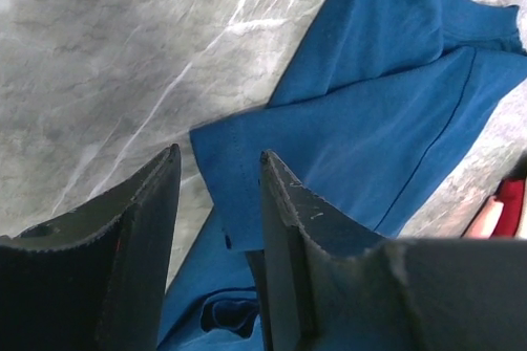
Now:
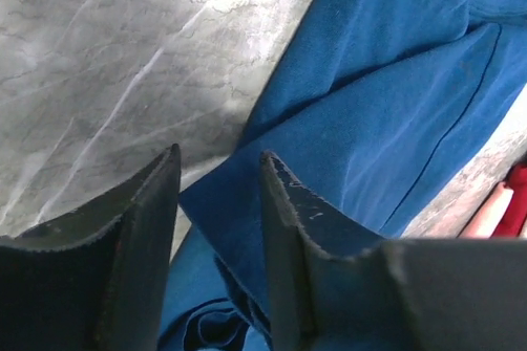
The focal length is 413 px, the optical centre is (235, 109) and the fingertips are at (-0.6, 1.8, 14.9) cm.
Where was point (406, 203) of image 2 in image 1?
[398, 205]
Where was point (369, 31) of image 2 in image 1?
[356, 52]
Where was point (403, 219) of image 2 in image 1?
[398, 220]
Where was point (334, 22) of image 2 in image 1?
[327, 44]
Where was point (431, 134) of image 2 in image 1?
[417, 142]
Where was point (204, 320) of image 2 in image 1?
[217, 306]
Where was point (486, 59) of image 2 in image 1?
[464, 77]
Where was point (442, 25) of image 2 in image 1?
[420, 47]
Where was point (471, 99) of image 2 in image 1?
[453, 113]
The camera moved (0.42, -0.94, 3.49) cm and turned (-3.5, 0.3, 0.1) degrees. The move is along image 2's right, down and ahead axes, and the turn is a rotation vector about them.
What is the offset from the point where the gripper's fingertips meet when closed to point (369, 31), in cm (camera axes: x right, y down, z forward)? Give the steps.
In image 1: (356, 52)
Lens distortion: small
Without the rotation = (356, 52) rotated by (3.5, -0.3, -0.1) degrees = (355, 26)
Disparity in x = 355 - 369 = -14 px
Pixels from centre = 355 - 235 = 120 px
Depth = (focal length * move right - pixels from centre * move ahead) / disparity = (413 * 0.42 - 120 * 3.49) / (-14) = (173.46 - 418.8) / (-14) = -245.34 / (-14) = 17.5 cm
Right of the camera = (x - centre x) * depth / focal length = (369 - 235) * 17.5 / 413 = 5.7 cm
Down from the camera = (y - centre y) * depth / focal length = (31 - 109) * 17.5 / 413 = -3.3 cm
From the fingertips = (right, down, depth) - fingertips = (5.7, -3.3, 17.5) - (-0.6, 1.8, 14.9) = (6.3, -5.1, 2.6) cm
Between the fingers? no
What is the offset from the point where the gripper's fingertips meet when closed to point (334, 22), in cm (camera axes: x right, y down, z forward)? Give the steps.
In image 1: (327, 44)
Lens distortion: small
Without the rotation = (327, 44) rotated by (3.5, -0.3, -0.1) degrees = (326, 18)
Disparity in x = 326 - 334 = -8 px, too small to triangulate
Depth by eye ≈ 15.6 cm
Right of the camera = (x - centre x) * depth / focal length = (334 - 235) * 15.6 / 413 = 3.7 cm
Down from the camera = (y - centre y) * depth / focal length = (22 - 109) * 15.6 / 413 = -3.3 cm
From the fingertips = (right, down, depth) - fingertips = (3.7, -3.3, 15.6) - (-0.6, 1.8, 14.9) = (4.3, -5.1, 0.7) cm
Between the fingers? no
